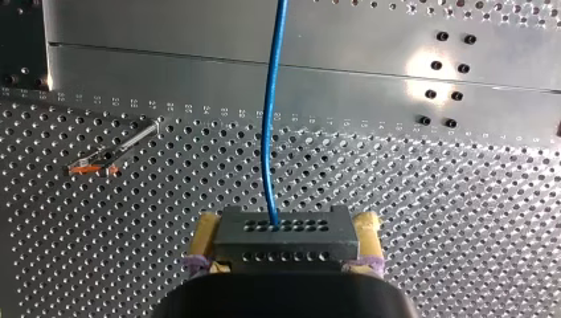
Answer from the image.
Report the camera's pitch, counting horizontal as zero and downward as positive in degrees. 74 deg
